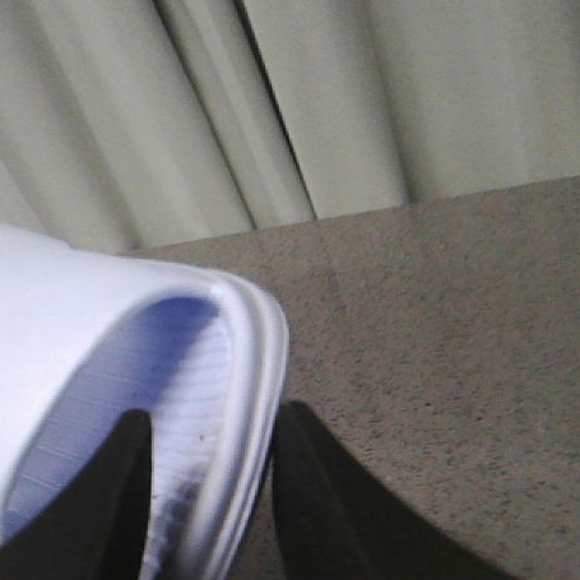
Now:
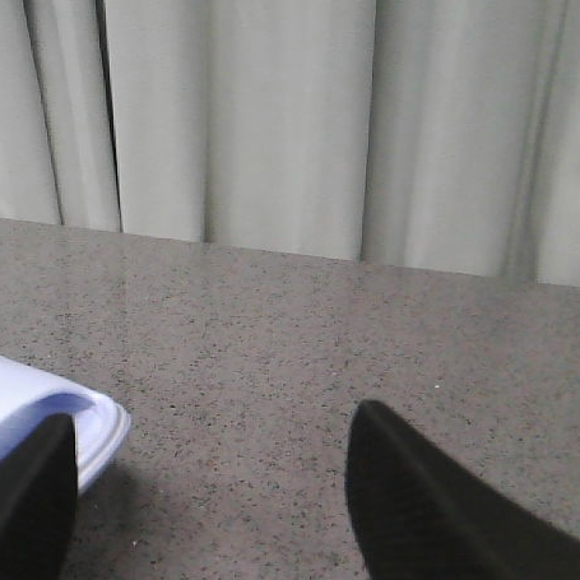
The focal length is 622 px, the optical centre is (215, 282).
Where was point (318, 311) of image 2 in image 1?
[579, 247]
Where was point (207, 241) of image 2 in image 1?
[412, 201]
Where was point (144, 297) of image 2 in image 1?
[360, 284]
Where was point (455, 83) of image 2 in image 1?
out of view
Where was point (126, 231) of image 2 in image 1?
[321, 216]
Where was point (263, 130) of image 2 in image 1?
[446, 56]
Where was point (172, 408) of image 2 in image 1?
[429, 407]
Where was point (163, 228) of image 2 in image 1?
[360, 202]
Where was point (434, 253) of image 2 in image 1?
out of view
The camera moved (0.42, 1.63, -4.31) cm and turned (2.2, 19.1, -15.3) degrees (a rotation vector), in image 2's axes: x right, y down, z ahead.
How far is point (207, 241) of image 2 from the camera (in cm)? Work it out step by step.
Same point in image 1: (412, 201)
Lens distortion: small
Corrected for the turn = (412, 201) rotated by (-2.2, -19.1, 15.3) degrees = (211, 254)
Disparity in y = 254 - 241 = 13 px
Pixels from centre = 254 - 282 = -28 px
Depth = (focal length × move down - pixels from centre × move ahead) / disparity = (622 × 1.63 - (-28) × (-4.31)) / 13 = (1013.86 - 120.68) / 13 = 893.18 / 13 = 68.7 cm
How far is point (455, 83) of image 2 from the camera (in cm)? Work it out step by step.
Same point in image 1: out of view, so can't triangulate
Depth ≈ 55.2 cm
